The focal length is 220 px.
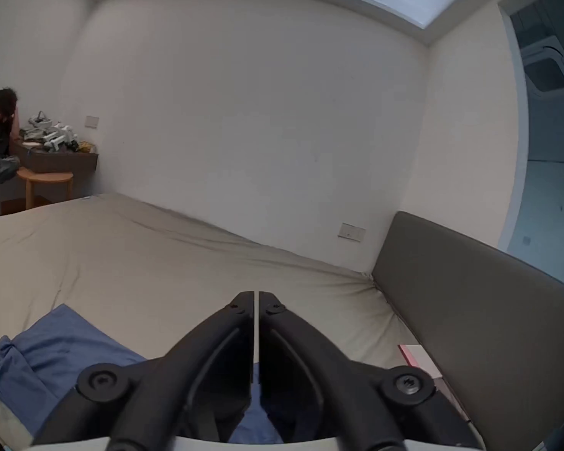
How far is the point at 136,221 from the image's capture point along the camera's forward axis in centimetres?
105.2

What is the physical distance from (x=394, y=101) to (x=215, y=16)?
1438 mm

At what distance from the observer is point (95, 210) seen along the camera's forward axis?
3.093ft

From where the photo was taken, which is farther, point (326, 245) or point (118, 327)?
point (326, 245)

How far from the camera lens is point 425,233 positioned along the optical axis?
1.013 m

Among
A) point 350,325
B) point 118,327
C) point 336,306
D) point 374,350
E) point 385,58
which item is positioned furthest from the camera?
point 385,58

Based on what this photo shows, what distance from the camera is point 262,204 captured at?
54.14 inches

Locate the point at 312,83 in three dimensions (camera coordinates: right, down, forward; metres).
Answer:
(0.214, -0.899, 1.187)

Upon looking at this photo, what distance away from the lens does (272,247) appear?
143.3 cm

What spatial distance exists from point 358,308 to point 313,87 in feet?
4.312

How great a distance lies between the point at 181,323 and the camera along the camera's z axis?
0.567 metres

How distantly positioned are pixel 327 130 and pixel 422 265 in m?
0.961

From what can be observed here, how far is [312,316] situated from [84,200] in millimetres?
1472

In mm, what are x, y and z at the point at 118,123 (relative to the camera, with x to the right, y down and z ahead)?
(-1233, -754, 1200)

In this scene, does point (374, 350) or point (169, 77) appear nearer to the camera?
point (374, 350)

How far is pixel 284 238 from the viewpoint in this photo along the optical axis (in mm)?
1434

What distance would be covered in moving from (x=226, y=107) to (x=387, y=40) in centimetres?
131.9

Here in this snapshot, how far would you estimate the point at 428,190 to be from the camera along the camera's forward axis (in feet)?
3.686

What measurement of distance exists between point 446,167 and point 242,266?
124.5cm

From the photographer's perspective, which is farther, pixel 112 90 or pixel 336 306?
pixel 112 90

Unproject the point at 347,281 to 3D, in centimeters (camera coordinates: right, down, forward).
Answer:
(40.3, 34.8, 128.3)

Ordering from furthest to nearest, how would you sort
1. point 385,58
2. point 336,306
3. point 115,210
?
point 385,58 > point 115,210 > point 336,306

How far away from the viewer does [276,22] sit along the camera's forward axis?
105.6 cm
